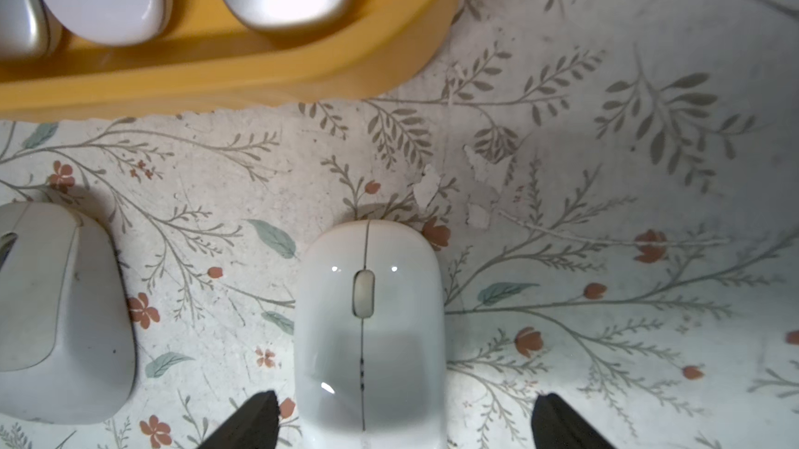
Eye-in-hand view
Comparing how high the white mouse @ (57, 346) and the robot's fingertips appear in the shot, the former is higher.
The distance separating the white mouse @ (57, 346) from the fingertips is 0.155 m.
